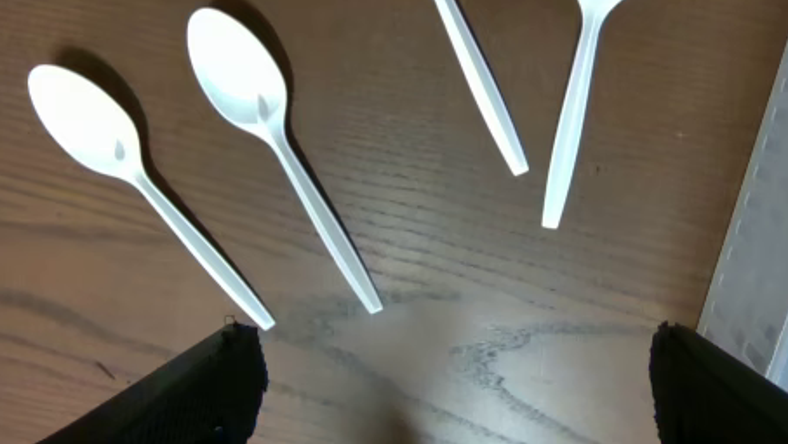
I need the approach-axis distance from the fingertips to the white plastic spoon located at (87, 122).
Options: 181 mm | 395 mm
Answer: 181 mm
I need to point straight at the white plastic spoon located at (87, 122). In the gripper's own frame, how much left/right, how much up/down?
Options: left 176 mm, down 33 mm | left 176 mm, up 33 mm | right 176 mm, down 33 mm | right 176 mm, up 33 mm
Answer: left 176 mm, down 33 mm
